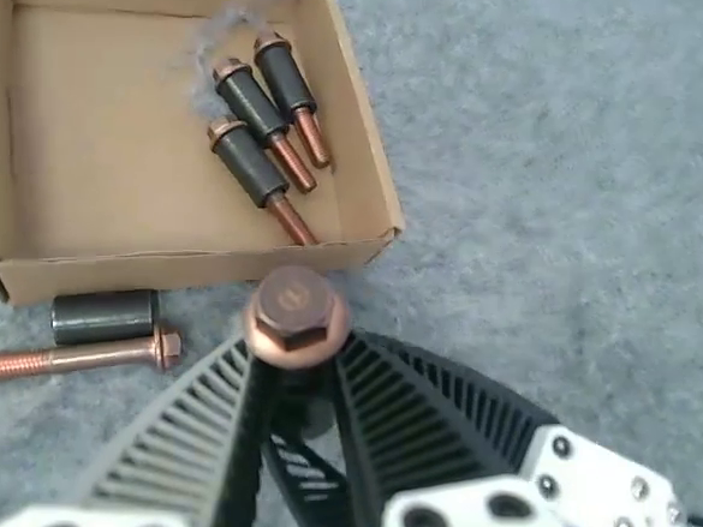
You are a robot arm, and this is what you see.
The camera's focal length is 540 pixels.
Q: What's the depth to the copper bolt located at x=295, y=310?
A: 11.3 centimeters
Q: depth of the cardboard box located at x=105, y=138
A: 25.2 centimeters
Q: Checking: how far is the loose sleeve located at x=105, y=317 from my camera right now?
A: 19.8 centimeters
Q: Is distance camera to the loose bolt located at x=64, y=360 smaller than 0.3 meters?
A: yes
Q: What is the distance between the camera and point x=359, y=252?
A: 23.8 centimeters
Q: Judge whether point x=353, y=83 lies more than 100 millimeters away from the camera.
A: yes
